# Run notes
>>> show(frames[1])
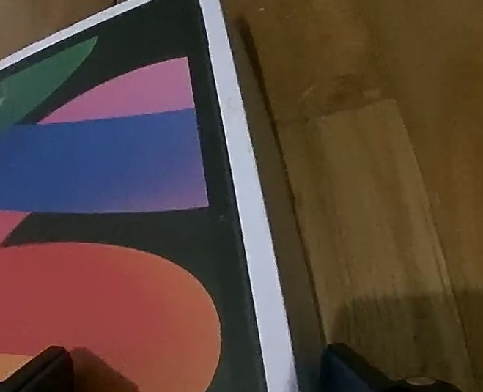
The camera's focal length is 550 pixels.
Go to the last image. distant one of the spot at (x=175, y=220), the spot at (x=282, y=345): spot at (x=175, y=220)
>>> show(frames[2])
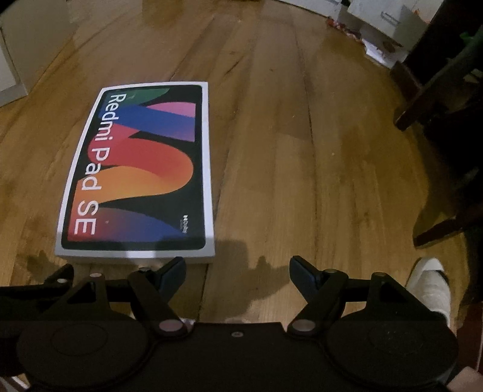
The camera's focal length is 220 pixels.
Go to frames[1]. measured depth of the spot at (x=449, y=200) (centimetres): 18.5
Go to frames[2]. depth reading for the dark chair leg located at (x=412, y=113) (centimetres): 39.0
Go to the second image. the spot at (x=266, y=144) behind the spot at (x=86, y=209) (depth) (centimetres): 12.8
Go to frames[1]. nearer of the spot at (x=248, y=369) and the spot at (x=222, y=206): spot at (x=248, y=369)
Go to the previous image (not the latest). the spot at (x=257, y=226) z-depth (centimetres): 13.9
